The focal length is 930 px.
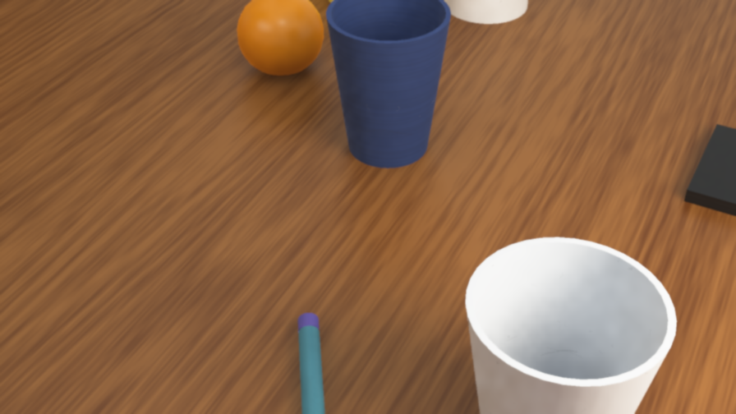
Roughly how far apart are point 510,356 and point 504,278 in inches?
1.82

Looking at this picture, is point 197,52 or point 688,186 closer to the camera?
point 688,186

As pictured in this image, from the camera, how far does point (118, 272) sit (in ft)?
1.716

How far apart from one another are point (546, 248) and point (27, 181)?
34.7 cm

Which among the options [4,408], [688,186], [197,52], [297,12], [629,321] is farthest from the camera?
[197,52]

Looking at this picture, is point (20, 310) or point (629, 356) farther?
point (20, 310)

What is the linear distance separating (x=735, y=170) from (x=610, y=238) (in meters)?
0.102

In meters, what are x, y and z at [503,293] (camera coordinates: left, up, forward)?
(-0.060, -0.039, 0.414)

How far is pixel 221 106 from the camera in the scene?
654mm

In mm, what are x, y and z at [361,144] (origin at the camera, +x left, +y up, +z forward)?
(4, 40, 589)

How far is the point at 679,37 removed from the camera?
72.3 centimetres

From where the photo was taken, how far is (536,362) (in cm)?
44.4

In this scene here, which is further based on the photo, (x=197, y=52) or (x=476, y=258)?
(x=197, y=52)

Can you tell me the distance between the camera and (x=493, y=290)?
408mm

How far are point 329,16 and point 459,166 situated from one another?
127 millimetres

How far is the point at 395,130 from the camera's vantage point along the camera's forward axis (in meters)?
0.573

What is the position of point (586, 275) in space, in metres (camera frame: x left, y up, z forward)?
(-0.097, -0.031, 0.415)

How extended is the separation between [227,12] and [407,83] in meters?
0.270

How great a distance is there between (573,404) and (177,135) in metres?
0.362

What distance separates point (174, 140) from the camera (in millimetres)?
623

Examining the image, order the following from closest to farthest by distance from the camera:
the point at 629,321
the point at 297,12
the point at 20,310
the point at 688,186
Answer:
the point at 629,321 → the point at 20,310 → the point at 688,186 → the point at 297,12

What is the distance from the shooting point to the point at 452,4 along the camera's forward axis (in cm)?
75.1

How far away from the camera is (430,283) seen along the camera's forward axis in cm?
51.3
